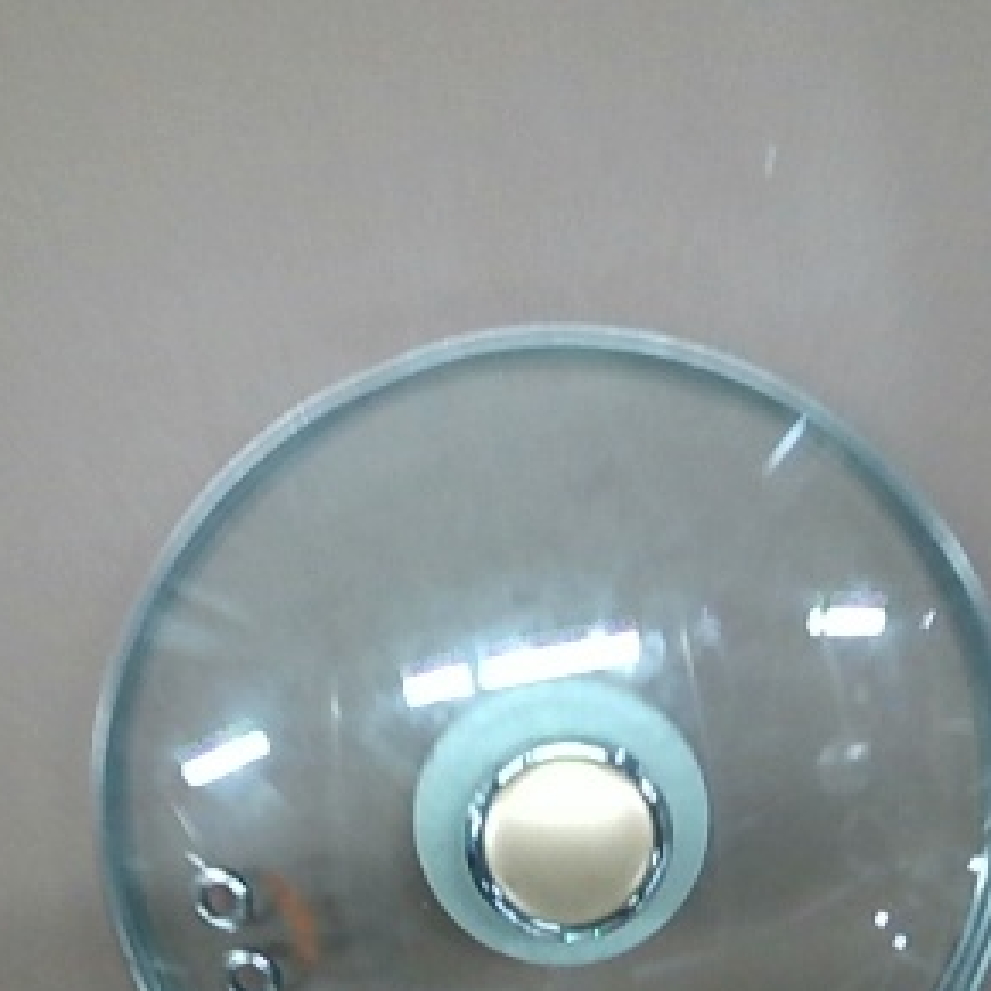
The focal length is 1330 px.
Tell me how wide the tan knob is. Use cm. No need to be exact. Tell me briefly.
Close to 4 cm.
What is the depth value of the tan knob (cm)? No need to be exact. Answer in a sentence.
I'd say 30 cm.
